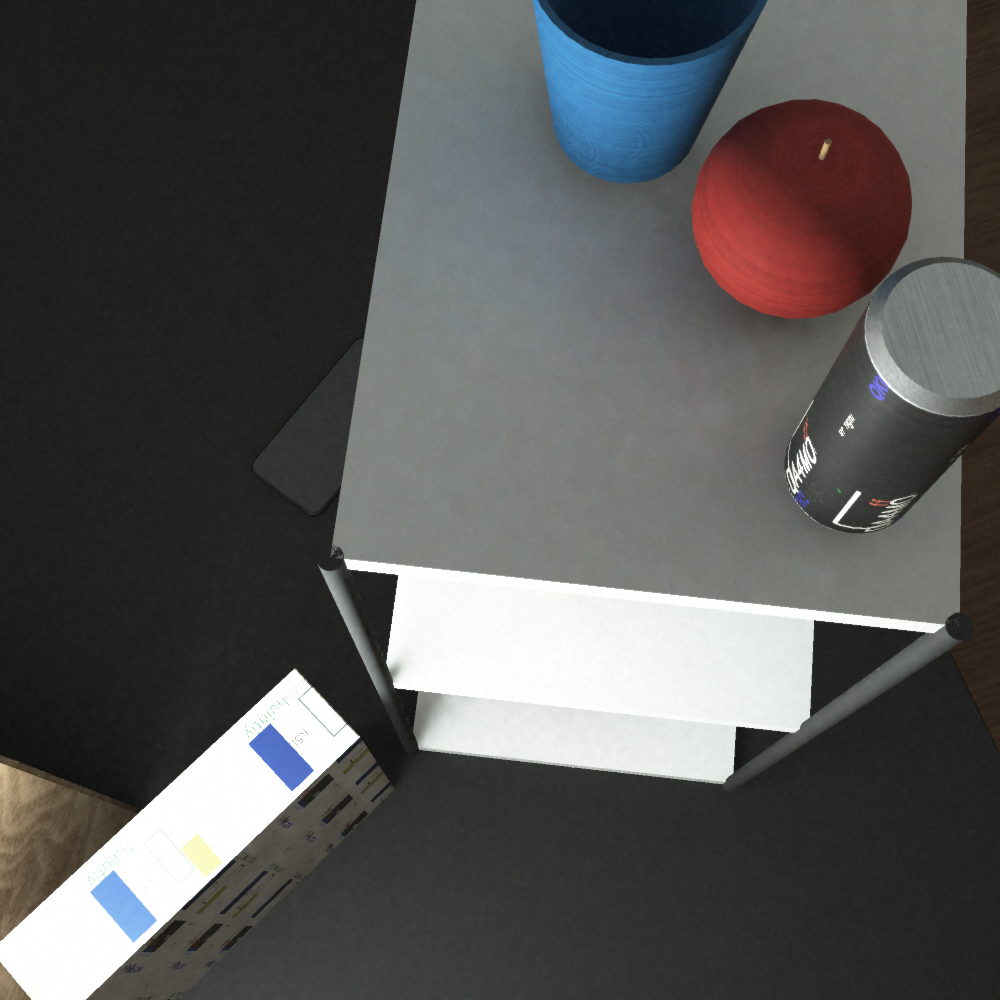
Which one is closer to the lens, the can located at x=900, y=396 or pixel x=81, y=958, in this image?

The can located at x=900, y=396

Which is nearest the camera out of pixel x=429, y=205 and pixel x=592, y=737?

Pixel x=429, y=205

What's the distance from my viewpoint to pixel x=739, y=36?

49.1 cm

